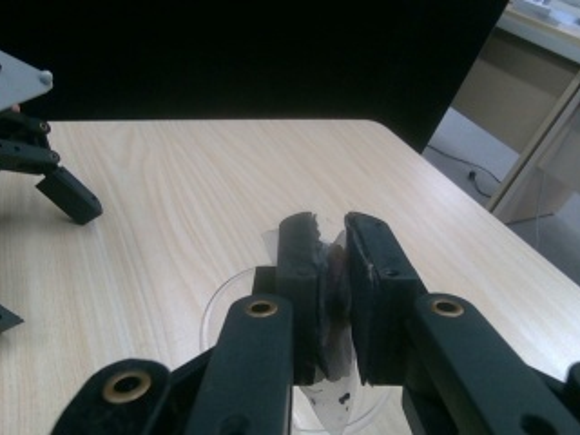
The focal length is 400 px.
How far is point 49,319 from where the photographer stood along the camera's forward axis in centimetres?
22.4

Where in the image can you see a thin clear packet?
(330, 272)

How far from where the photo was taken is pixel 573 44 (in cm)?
125.1

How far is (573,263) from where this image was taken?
163.1cm

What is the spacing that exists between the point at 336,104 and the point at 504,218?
102.6 centimetres

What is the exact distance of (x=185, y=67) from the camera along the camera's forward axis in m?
0.807

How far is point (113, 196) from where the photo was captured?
312 mm

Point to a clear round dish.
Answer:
(222, 314)

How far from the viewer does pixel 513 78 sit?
1447 mm

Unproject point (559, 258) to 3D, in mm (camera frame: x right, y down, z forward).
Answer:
(1133, 172, 1637)

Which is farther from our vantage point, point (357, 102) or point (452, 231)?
point (357, 102)

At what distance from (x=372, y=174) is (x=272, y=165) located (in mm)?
114

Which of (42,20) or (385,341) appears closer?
(385,341)

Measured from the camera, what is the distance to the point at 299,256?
0.083 meters

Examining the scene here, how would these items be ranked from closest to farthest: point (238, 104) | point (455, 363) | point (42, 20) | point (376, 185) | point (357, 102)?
point (455, 363)
point (376, 185)
point (42, 20)
point (238, 104)
point (357, 102)

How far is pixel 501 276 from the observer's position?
0.351 m

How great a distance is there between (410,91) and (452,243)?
927mm

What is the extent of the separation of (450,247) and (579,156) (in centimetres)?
130.0

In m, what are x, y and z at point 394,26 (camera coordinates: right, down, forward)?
(0.267, -0.489, 1.001)
